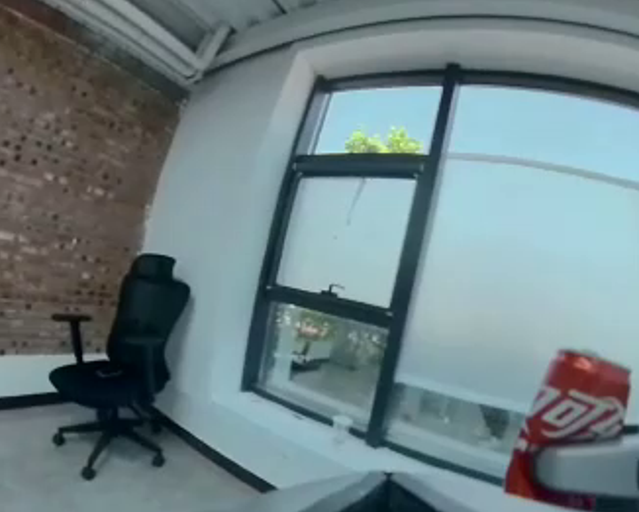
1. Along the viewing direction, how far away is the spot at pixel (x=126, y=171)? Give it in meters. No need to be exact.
approx. 2.1 m
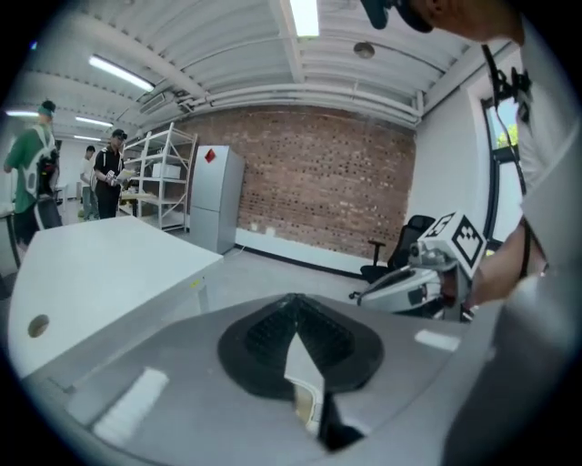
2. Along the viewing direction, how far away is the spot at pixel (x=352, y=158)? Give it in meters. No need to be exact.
approx. 1.7 m
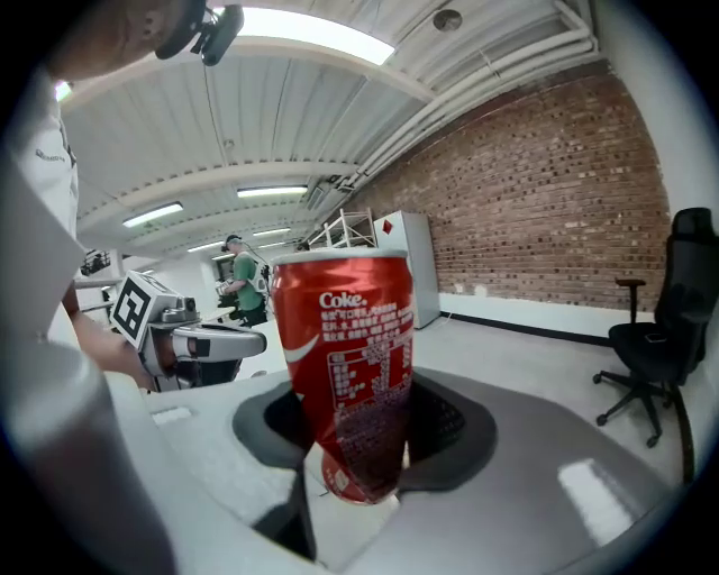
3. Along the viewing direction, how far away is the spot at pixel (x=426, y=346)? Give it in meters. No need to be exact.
approx. 1.7 m
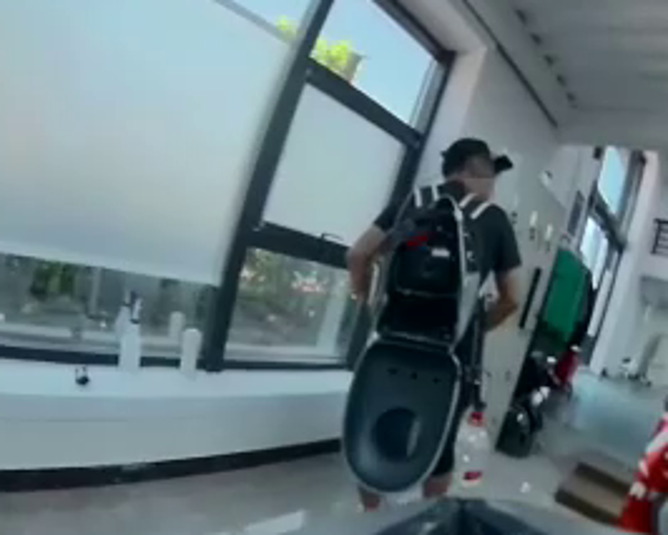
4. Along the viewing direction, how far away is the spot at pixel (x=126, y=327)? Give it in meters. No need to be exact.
approx. 1.5 m
